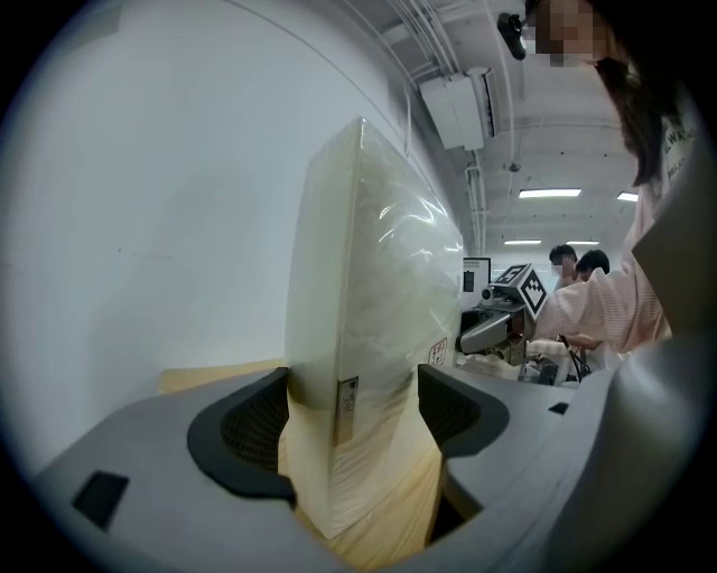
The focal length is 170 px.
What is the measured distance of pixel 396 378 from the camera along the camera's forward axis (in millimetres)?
110

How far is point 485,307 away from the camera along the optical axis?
0.256 meters

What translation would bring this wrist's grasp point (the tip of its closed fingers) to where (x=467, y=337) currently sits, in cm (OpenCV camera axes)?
(13.4, 1.4, 8.0)

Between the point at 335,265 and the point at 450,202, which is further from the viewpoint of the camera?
the point at 450,202

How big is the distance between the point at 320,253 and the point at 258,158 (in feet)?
1.622

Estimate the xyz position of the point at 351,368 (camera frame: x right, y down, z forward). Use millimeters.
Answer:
(-3, 47, 88)

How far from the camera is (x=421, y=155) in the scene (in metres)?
1.428

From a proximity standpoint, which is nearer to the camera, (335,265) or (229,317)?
(335,265)

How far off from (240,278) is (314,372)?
1.249 ft

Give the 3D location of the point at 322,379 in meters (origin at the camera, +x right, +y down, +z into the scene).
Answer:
(-0.020, 0.054, 0.087)

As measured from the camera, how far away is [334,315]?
0.287 ft

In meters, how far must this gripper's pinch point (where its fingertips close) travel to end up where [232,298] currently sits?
0.387

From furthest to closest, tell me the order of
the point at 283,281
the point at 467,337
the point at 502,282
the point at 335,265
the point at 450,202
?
the point at 450,202 > the point at 283,281 > the point at 502,282 > the point at 467,337 > the point at 335,265

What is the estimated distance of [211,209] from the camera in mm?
297

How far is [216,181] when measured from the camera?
0.968ft

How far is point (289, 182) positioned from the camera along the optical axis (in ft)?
1.469

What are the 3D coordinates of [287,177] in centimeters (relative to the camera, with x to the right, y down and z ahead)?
(-21.1, -32.8, 44.0)

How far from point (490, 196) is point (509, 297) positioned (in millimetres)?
5102

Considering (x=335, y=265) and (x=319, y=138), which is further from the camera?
(x=319, y=138)

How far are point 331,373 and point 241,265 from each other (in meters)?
0.400

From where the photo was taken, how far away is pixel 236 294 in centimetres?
35.7

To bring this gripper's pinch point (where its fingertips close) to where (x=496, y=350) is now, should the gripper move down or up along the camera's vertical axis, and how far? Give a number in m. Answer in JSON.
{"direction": "down", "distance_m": 0.060}

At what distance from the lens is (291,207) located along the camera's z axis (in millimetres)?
463

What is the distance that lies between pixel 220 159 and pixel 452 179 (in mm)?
3655

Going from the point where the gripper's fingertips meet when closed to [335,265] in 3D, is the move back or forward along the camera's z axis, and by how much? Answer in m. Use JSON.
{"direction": "back", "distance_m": 0.019}

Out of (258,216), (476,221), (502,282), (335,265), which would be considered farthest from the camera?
(476,221)

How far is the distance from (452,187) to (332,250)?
3708mm
